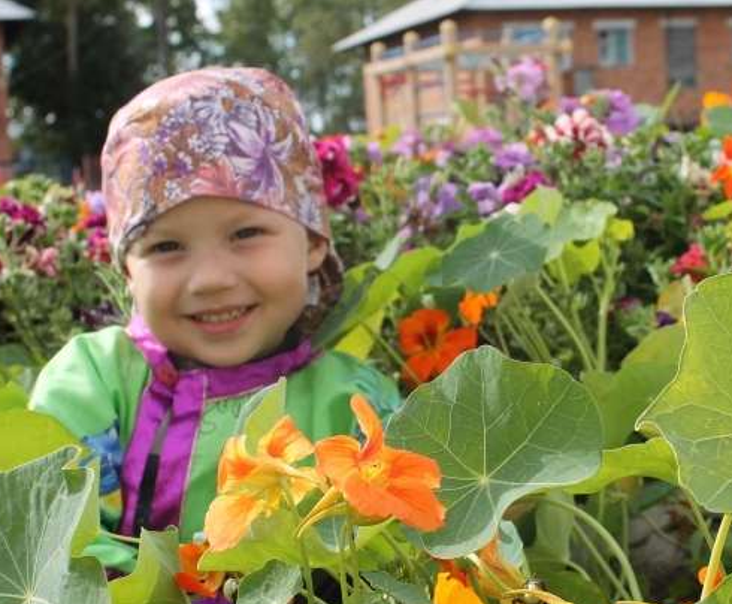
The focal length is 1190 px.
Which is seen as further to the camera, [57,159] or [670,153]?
[57,159]

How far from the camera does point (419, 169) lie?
2.97 metres

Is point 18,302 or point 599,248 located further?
point 18,302

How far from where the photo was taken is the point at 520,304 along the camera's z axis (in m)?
1.74

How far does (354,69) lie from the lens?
3736 centimetres

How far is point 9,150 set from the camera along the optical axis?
24.9 meters

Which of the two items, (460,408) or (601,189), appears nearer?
(460,408)

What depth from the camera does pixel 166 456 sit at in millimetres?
1382

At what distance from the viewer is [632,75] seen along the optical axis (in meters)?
24.6

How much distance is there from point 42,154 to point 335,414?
3117 cm

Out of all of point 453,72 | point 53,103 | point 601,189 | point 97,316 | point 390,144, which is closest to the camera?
point 97,316

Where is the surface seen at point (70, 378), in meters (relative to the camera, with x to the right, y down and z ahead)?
(-0.34, 0.09, 1.38)

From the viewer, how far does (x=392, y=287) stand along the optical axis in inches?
59.7

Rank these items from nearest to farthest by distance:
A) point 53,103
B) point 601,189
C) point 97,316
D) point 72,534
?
point 72,534
point 97,316
point 601,189
point 53,103

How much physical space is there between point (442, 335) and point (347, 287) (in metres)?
0.15

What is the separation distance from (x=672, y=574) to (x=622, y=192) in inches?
43.8

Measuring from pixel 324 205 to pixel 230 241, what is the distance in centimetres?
21

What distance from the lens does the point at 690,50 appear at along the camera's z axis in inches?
1000

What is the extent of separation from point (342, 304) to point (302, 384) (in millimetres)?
177

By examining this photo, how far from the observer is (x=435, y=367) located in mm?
1601

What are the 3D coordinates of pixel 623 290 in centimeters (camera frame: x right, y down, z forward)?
(44, -2, 206)

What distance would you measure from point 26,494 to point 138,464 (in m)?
0.71

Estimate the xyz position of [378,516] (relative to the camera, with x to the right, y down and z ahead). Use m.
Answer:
(0.01, 0.10, 0.56)
